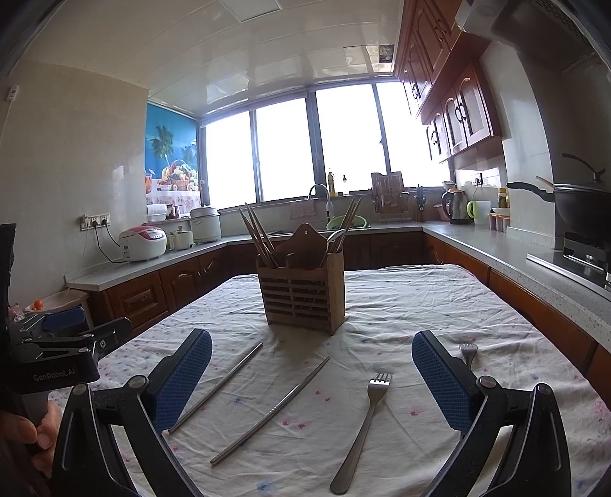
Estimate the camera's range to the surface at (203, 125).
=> The camera is 244.5 centimeters from the surface at (203, 125).
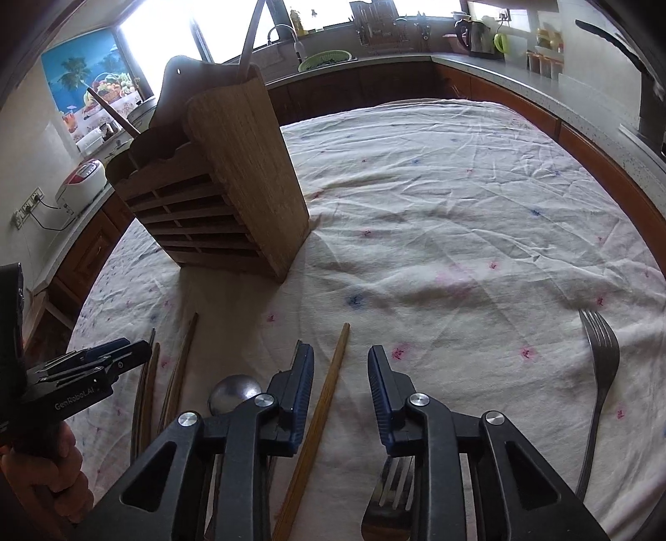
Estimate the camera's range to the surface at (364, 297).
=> The camera is 16.0 centimeters from the surface at (364, 297).
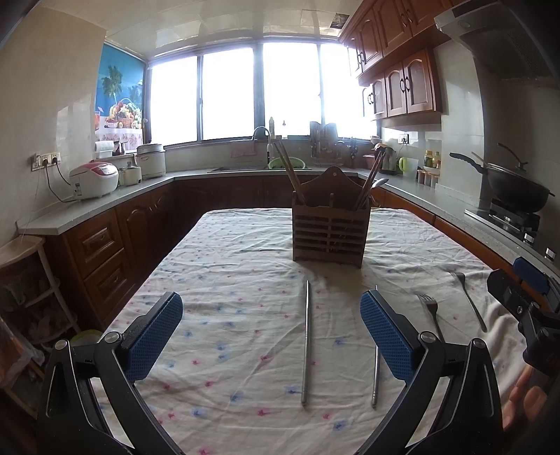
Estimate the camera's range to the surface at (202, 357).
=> The camera is 21.4 centimeters from the surface at (202, 357).
